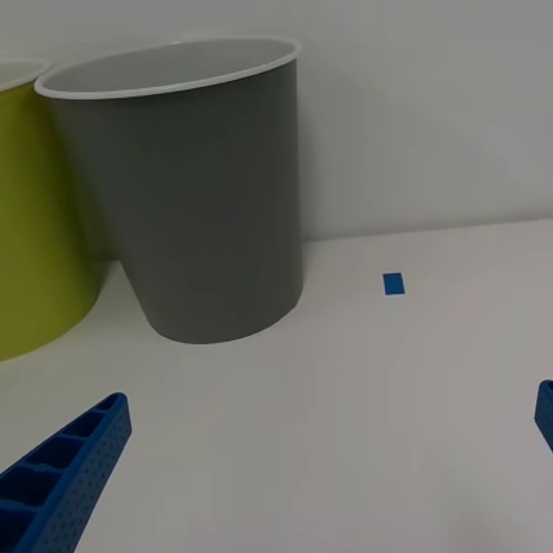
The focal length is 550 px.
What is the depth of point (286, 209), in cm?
47.1
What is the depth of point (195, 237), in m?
0.426
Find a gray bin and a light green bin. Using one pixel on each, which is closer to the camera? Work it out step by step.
Gray bin: pixel (196, 196), depth ≈ 40.7 cm
Light green bin: pixel (37, 216), depth ≈ 46.7 cm
Compare the depths: 40.7 < 46.7
Closer to the camera: gray bin
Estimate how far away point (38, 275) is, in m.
0.484
